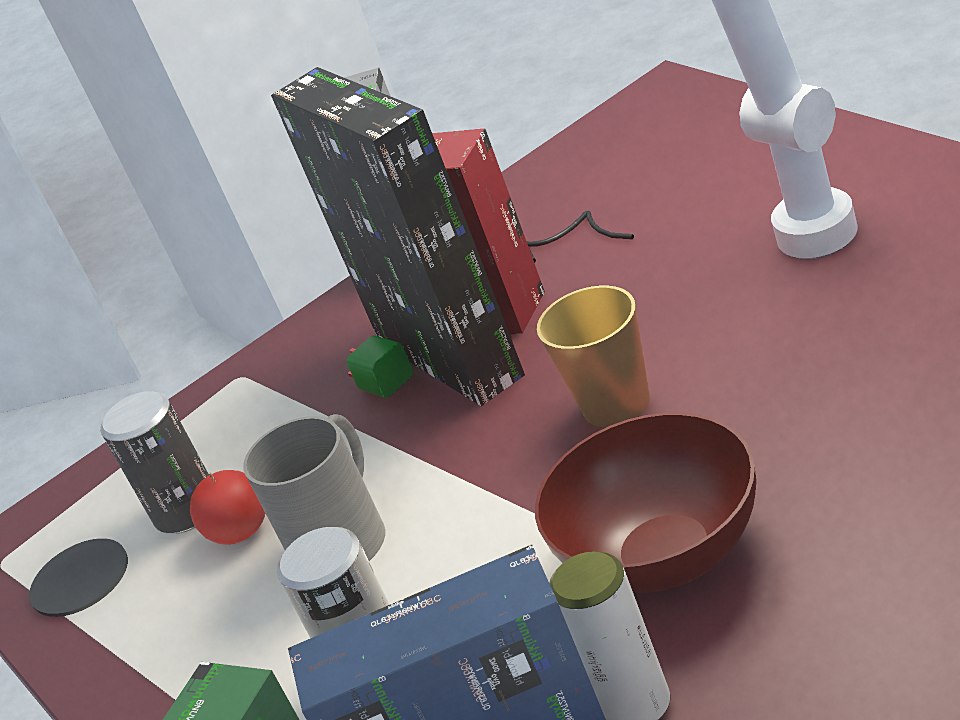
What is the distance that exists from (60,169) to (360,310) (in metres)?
2.34

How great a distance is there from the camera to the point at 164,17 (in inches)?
98.83

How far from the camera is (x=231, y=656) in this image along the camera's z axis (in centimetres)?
143.0

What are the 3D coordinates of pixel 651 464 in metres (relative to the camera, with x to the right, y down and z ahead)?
(0.139, 0.085, 1.408)

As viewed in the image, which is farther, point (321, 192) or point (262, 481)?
point (321, 192)

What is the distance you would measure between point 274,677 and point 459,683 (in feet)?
0.58

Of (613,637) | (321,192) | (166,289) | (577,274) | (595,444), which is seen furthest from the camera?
(166,289)

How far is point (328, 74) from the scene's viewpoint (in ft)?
5.15

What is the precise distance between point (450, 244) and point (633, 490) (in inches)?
10.93

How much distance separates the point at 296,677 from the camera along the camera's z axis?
1059 millimetres

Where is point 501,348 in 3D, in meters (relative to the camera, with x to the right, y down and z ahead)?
(0.020, -0.011, 1.588)

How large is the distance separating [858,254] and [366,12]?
2.69 metres

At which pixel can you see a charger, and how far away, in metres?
(379, 366), 1.639 metres

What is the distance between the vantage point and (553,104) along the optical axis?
11.280 ft

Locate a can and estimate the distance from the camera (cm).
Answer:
[611, 637], 117.3 cm

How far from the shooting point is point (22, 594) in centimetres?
159.4

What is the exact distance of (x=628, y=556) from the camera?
4.487ft

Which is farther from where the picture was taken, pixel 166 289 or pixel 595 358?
pixel 166 289

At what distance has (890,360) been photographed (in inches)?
57.67
